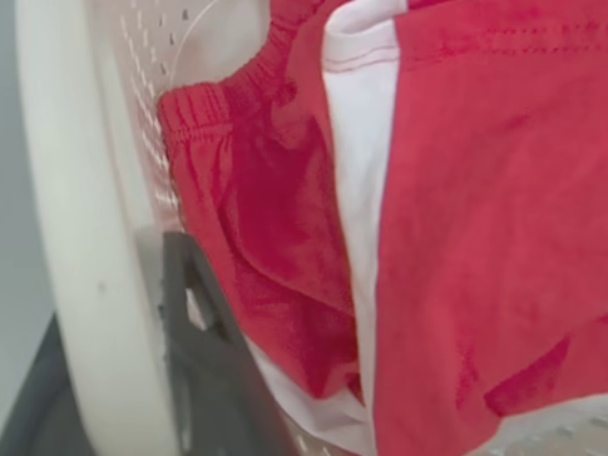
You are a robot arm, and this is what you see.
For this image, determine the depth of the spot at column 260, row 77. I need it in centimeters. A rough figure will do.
20
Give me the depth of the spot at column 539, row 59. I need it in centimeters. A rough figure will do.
17
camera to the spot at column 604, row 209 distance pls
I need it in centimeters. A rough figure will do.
17
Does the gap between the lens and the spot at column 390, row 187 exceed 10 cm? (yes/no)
yes
